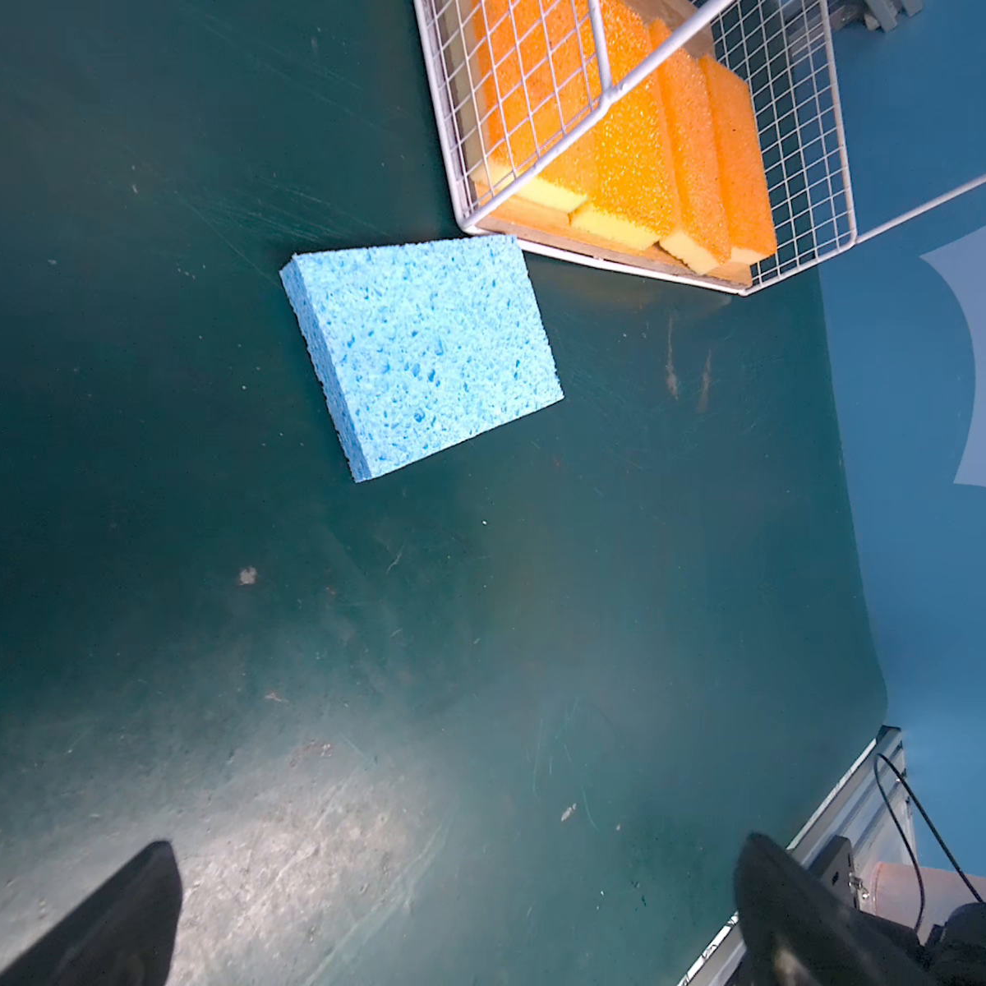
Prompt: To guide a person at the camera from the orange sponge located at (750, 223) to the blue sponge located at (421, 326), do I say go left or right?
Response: Left

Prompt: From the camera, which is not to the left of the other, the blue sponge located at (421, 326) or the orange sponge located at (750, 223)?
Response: The orange sponge

